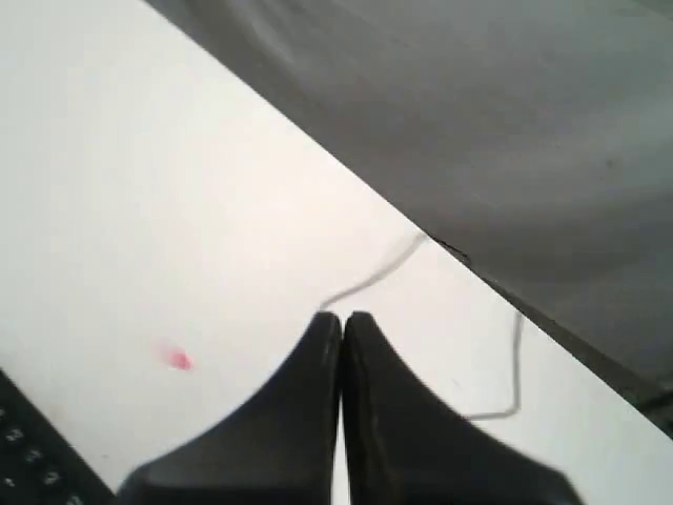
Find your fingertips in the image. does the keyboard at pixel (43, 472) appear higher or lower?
lower
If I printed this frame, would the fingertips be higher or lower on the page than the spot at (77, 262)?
lower
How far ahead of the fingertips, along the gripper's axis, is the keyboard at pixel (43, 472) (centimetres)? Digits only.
16.6
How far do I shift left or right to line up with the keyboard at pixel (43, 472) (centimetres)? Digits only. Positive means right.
-19.1
